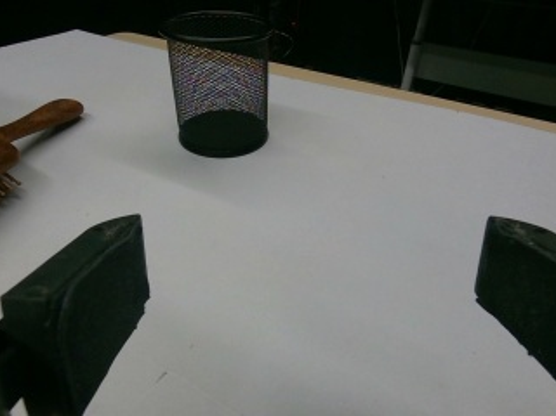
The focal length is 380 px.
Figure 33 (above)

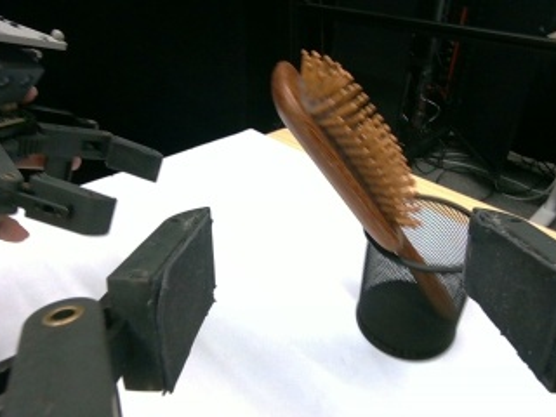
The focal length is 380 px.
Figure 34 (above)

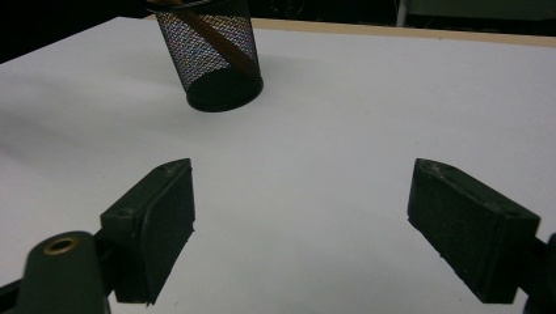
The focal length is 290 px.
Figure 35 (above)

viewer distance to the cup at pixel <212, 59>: 24.6 cm.
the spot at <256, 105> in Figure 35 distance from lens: 28.0 cm.
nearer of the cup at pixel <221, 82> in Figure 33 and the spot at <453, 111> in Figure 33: The cup at pixel <221, 82> in Figure 33.
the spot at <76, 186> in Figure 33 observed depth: 28.9 cm.
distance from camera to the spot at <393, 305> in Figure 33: 21.1 cm.
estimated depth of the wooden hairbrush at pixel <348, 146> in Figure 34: 19.4 cm.
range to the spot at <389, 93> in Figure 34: 153.3 cm.
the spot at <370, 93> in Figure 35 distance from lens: 27.0 cm.
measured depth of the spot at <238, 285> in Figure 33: 21.9 cm.
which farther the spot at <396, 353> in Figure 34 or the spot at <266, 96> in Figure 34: The spot at <266, 96> in Figure 34.
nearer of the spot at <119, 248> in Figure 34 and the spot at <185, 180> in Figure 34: The spot at <119, 248> in Figure 34.
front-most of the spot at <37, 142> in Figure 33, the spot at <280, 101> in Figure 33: The spot at <37, 142> in Figure 33.
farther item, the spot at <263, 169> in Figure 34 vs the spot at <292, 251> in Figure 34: The spot at <263, 169> in Figure 34.
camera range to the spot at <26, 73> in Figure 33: 46.3 cm.
